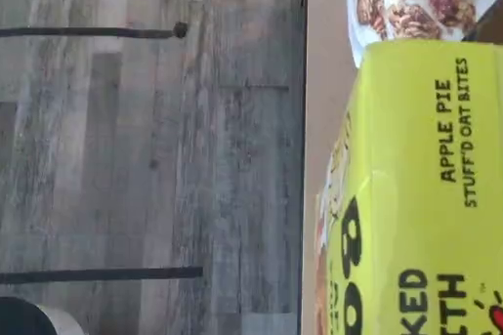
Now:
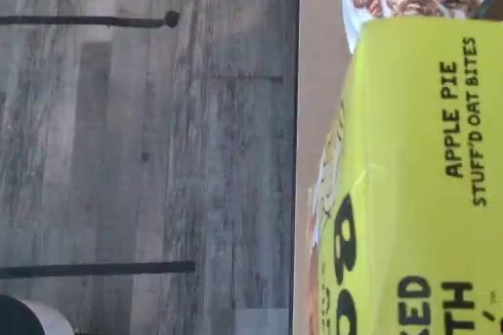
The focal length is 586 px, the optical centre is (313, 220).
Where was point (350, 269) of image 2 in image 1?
[356, 263]
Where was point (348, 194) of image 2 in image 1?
[354, 197]
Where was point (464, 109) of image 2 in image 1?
[457, 122]
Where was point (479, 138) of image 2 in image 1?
[470, 147]
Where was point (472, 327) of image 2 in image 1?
[464, 314]
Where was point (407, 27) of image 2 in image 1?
[407, 50]
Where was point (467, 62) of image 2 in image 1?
[459, 79]
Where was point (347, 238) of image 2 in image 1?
[353, 236]
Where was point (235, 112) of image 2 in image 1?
[242, 121]
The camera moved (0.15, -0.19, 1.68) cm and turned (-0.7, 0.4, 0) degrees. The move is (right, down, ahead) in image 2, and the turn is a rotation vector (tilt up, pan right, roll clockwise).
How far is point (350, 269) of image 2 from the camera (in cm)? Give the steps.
Same point in image 1: (356, 263)
Lens distortion: small
With the camera's turn undone = (356, 263) rotated by (0.7, -0.4, 0) degrees = (352, 256)
Disparity in y = 256 - 269 = -13 px
Pixels from centre = 256 - 220 = 36 px
Depth = (focal length * move down - pixels from centre * move ahead) / disparity = (586 * (-0.19) - 36 * 1.68) / (-13) = (-111.34 - 60.48) / (-13) = -171.82 / (-13) = 13.2 cm
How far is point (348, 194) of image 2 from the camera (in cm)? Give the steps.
Same point in image 1: (354, 197)
Lens distortion: small
With the camera's turn undone = (354, 197) rotated by (0.7, -0.4, 0) degrees = (350, 190)
Disparity in y = 190 - 194 = -4 px, too small to triangulate
Depth ≈ 14.4 cm
